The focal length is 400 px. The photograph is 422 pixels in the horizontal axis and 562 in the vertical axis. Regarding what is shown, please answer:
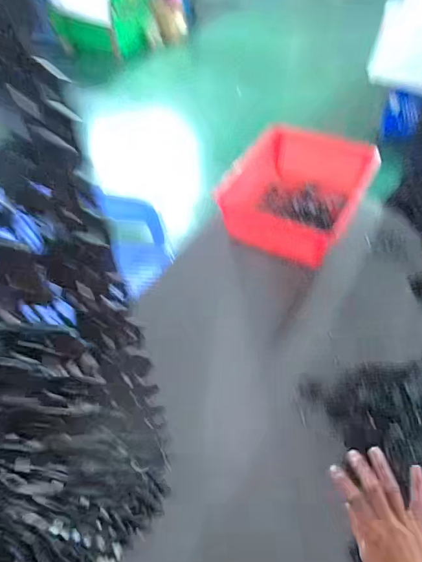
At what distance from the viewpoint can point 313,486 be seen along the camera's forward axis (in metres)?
0.668

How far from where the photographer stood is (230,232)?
107.7cm

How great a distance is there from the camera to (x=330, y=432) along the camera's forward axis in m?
0.726

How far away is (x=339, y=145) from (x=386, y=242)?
1.054ft

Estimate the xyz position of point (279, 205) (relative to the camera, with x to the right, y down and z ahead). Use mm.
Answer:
(189, -209, 1118)

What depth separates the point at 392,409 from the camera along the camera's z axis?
2.331 ft

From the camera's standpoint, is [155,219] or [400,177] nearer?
[400,177]

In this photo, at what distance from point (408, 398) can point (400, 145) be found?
0.627 metres

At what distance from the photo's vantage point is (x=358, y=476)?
485 mm

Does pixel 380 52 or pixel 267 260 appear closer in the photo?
pixel 267 260

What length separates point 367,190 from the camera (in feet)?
3.550

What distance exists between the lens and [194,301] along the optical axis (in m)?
1.044

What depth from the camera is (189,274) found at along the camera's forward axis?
105.1 cm

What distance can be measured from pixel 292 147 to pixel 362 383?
75.9 cm

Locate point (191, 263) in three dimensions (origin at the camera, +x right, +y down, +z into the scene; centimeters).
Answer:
(-5.1, -4.7, 105.7)

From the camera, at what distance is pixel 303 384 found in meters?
0.790

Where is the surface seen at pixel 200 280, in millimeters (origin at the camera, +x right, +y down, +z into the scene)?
(-27, -1, 1050)

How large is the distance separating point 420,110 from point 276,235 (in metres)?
0.438

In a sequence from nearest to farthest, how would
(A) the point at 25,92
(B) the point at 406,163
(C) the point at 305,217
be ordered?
(A) the point at 25,92
(B) the point at 406,163
(C) the point at 305,217

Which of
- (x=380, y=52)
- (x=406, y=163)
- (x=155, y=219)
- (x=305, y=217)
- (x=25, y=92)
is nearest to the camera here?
(x=25, y=92)

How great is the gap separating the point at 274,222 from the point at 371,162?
0.321 meters

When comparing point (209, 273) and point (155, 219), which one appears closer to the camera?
point (209, 273)

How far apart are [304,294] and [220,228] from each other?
29.5 centimetres
